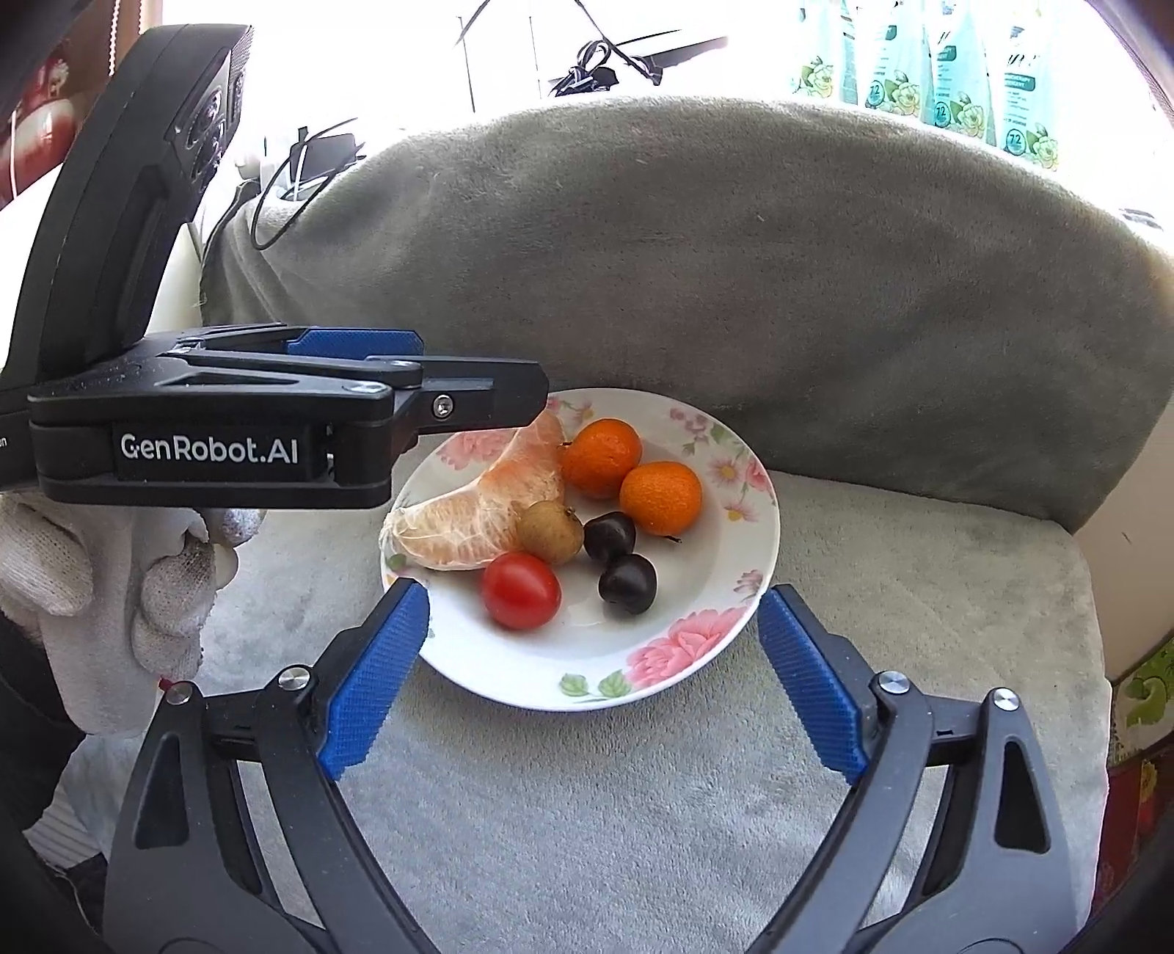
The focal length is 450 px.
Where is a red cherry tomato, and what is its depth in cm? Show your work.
Position in the image: (519, 588)
Endpoints: (502, 555), (538, 626)
Size in the image = √((538 - 502)² + (626 - 555)²) = 80 px
Actual size ≈ 3.2 cm
Depth = focal length × actual size / size in the image = 450 × 3.2 / 80 = 18.0 cm
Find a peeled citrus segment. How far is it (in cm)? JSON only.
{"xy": [462, 528], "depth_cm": 18.6}
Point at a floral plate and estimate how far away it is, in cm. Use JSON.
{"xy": [596, 657], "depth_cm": 15.7}
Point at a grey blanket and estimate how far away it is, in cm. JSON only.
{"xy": [894, 306], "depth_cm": 15.4}
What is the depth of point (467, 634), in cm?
16.7
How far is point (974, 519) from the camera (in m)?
0.187
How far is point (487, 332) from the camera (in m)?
0.243
